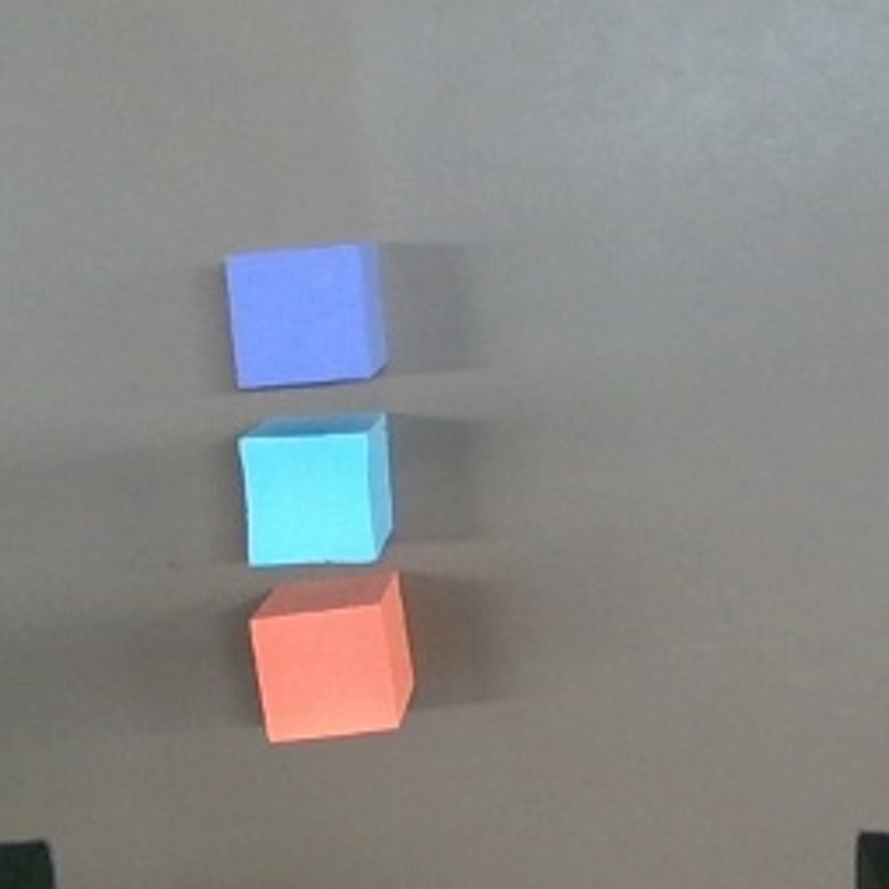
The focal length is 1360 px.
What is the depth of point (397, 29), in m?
0.644
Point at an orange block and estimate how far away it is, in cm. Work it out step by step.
Location: (334, 656)
Opposite edges: (258, 666), (407, 647)
Apparent span = sqrt((407 - 258)^2 + (666 - 647)^2) = 150 px
True span ≈ 7.0 cm
Distance = focal length * true span / apparent span = 1360 * 7.0 / 150 = 63.5 cm
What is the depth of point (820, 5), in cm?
63.9
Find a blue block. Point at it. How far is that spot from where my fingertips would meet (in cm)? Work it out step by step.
Where the fingertips would meet: pixel (458, 859), depth ≈ 16.4 cm
Blue block: pixel (302, 306), depth ≈ 59.9 cm
Forward = object depth - fingertip depth = 59.9 - 16.4 = 43.5 cm
Right of the fingertips ≈ -9.7 cm
Down from the fingertips ≈ -8.6 cm
Total distance = sqrt(forward^2 + right^2 + down^2) = sqrt(43.5^2 + (-9.7)^2 + (-8.6)^2) = 45.4 cm
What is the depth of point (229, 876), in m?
0.702
